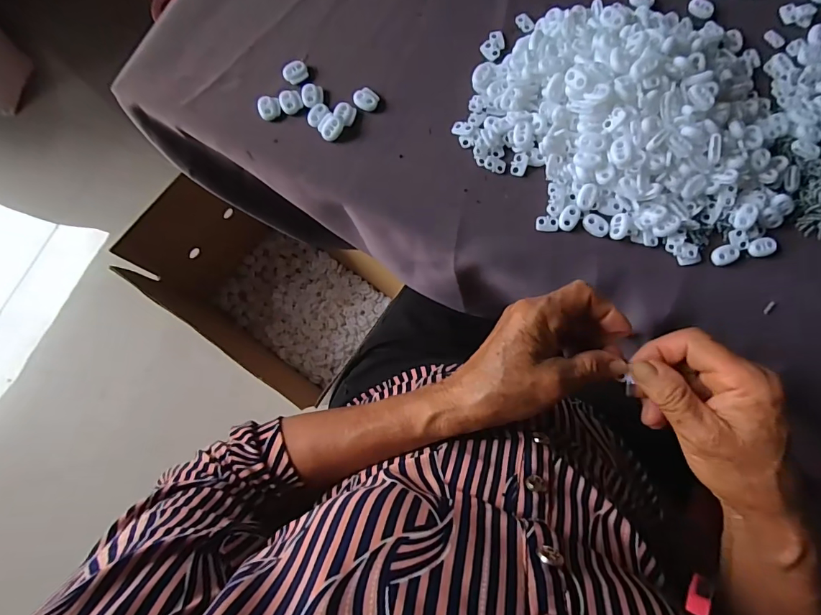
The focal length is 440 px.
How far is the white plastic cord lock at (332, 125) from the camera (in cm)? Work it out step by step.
Opposite edges: (338, 117), (322, 137)
Actual span ≈ 2.3 cm
Apparent span = √((338 - 322)² + (137 - 117)²) = 26 px
Depth = focal length · actual span / apparent span = 440 · 2.3 / 26 = 38.9 cm
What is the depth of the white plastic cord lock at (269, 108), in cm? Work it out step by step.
Opposite edges: (268, 95), (268, 121)
Actual span ≈ 2.3 cm
Apparent span = 121 - 95 = 26 px
Depth = focal length · actual span / apparent span = 440 · 2.3 / 26 = 38.9 cm
